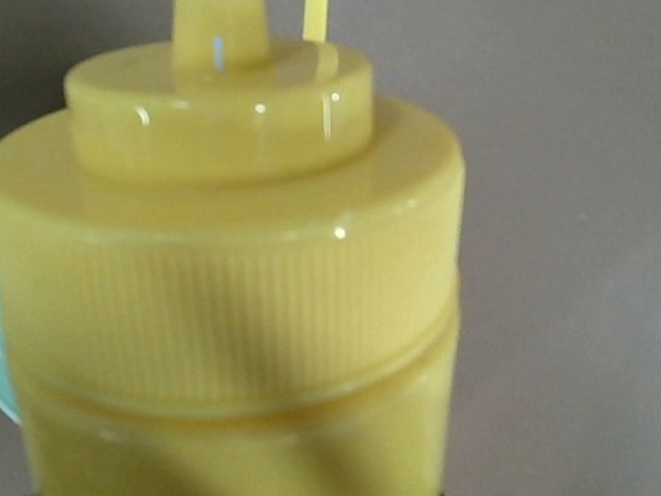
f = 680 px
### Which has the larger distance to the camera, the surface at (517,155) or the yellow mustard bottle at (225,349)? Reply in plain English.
Comparing how far the surface at (517,155) and the yellow mustard bottle at (225,349) are from the camera, the farther is the surface at (517,155).

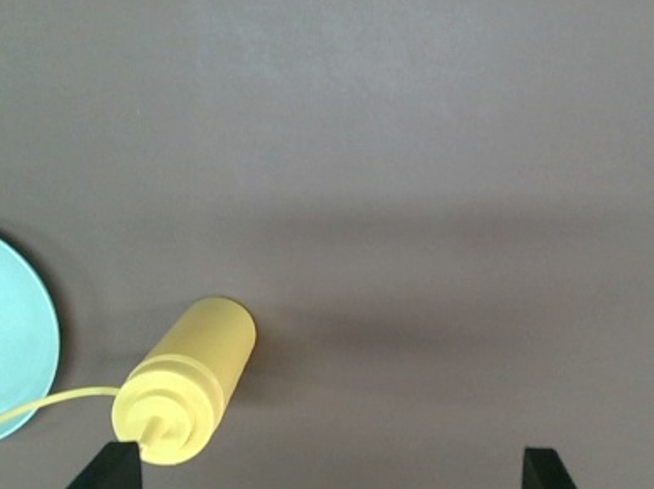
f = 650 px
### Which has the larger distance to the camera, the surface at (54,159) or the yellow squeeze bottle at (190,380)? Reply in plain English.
Comparing how far the surface at (54,159) and the yellow squeeze bottle at (190,380) are from the camera, the farther is the surface at (54,159).

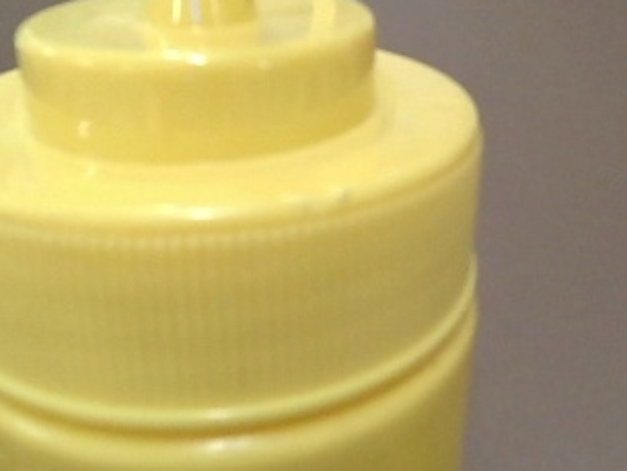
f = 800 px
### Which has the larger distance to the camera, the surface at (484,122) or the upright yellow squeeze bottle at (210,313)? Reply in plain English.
Comparing how far the surface at (484,122) and the upright yellow squeeze bottle at (210,313) are from the camera, the farther is the surface at (484,122).

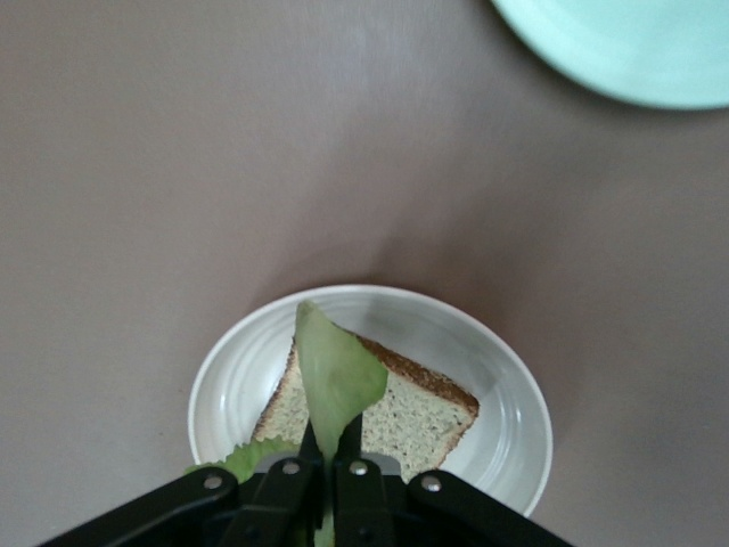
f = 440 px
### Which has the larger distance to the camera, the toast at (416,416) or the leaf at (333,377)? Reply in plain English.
Comparing how far the toast at (416,416) and the leaf at (333,377) are from the camera, the farther is the toast.

